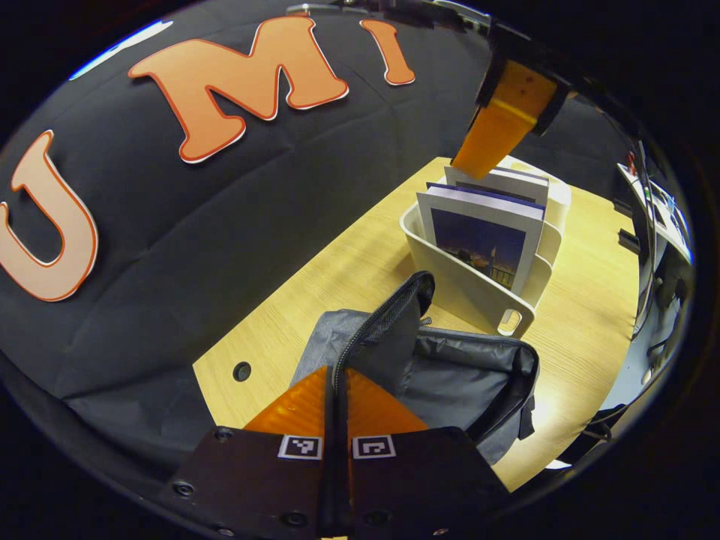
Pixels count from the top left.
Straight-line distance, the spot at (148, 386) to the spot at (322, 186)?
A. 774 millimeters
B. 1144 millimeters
A. 774 millimeters

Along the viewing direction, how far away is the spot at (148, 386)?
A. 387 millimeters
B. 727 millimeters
A. 387 millimeters

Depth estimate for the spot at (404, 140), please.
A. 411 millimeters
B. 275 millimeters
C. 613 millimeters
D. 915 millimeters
C. 613 millimeters

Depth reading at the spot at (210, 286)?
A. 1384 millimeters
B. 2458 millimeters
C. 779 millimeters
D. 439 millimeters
D. 439 millimeters

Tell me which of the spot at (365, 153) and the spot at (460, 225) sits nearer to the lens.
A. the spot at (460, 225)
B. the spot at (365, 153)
A. the spot at (460, 225)

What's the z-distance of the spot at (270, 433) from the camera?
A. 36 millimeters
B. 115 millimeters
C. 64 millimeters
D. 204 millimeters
C. 64 millimeters

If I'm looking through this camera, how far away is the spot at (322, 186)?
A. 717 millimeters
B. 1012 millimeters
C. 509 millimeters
C. 509 millimeters

